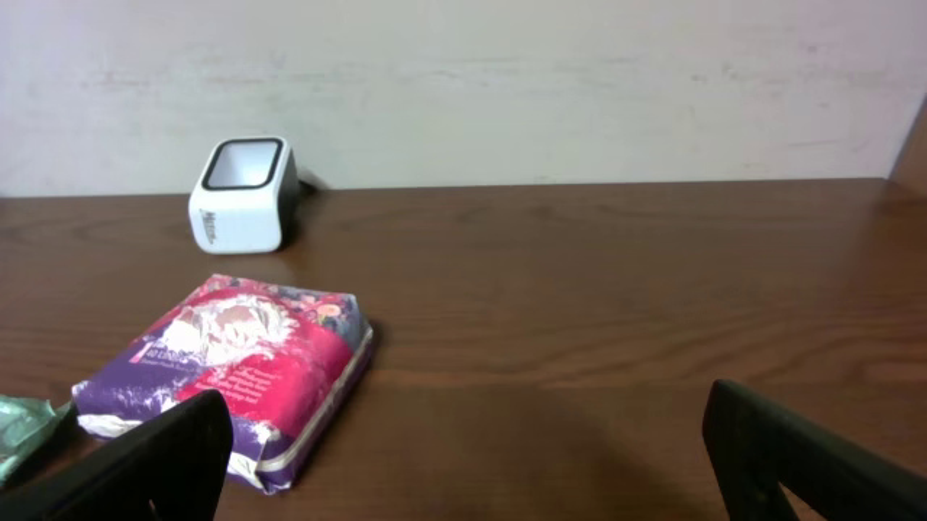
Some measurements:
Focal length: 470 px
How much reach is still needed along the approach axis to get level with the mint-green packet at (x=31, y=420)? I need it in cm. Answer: 12.5 cm
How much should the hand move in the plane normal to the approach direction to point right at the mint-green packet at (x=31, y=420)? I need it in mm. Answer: 239 mm left; 118 mm down
